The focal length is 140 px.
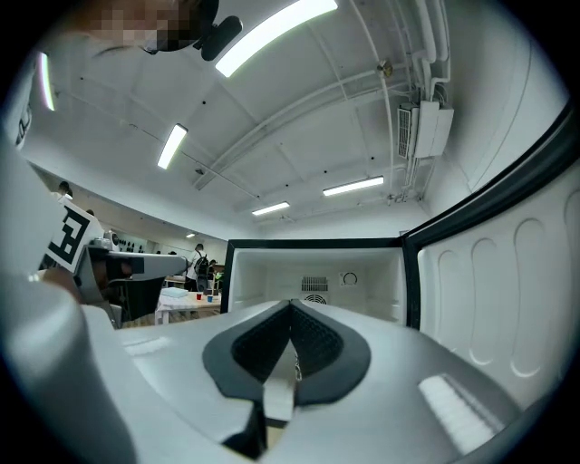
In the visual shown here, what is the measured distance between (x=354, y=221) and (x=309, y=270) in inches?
150.51

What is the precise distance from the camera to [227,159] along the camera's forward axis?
108.30 inches

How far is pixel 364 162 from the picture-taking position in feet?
8.497

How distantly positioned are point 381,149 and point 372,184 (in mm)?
775

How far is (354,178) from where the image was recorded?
3088mm

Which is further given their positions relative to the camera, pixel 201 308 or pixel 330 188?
pixel 330 188

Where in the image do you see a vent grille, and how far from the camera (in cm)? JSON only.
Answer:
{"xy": [314, 284], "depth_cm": 43.9}

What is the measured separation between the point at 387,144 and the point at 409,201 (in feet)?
6.343

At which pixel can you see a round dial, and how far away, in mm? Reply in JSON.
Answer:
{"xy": [350, 280], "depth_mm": 420}

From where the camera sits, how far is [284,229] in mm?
5055

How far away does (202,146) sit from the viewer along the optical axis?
7.825ft

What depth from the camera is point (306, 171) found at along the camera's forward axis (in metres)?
3.065

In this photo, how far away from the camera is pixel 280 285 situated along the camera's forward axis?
18.17 inches

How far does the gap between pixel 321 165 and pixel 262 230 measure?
3.641 m

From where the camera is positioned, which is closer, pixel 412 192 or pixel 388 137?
pixel 388 137

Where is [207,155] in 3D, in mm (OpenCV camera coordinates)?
(-1880, -1710, 2607)

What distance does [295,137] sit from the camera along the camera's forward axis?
2245 millimetres

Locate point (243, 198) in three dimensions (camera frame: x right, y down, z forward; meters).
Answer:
(-1.531, -1.053, 4.222)

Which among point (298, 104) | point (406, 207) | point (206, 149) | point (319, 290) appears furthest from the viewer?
point (406, 207)
